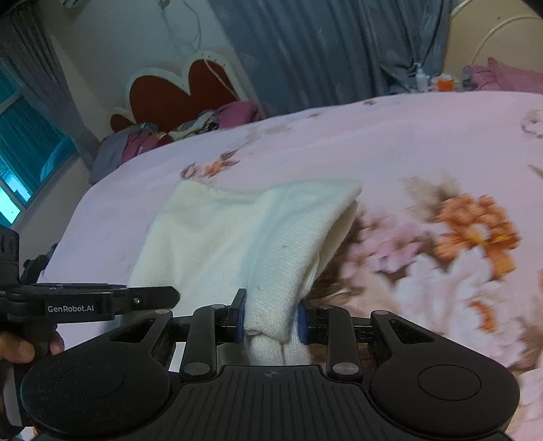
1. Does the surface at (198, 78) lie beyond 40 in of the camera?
yes
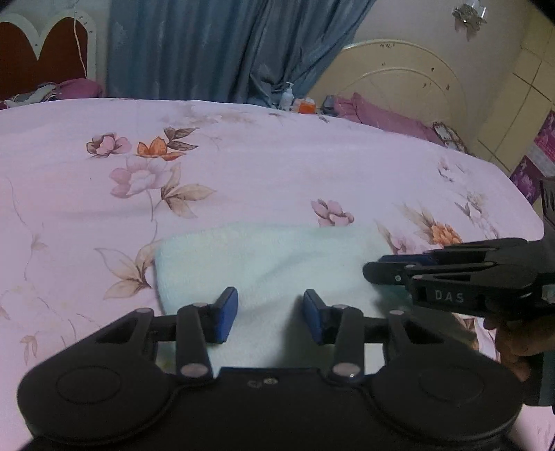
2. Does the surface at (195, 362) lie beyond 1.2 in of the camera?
yes
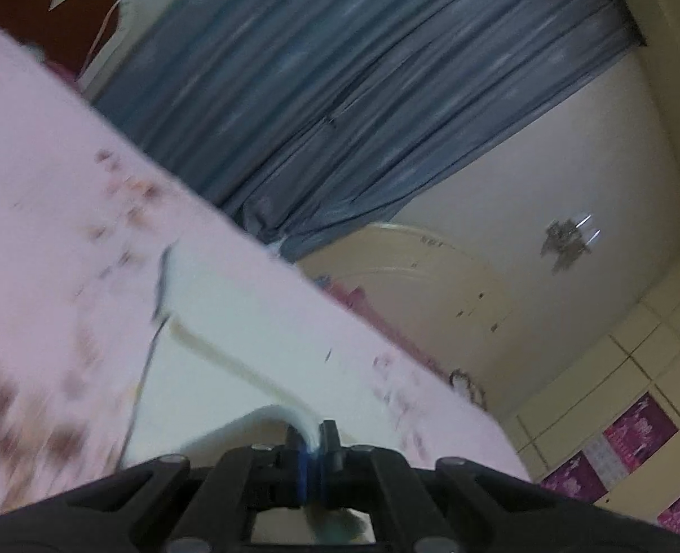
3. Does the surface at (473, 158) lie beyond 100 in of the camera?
no
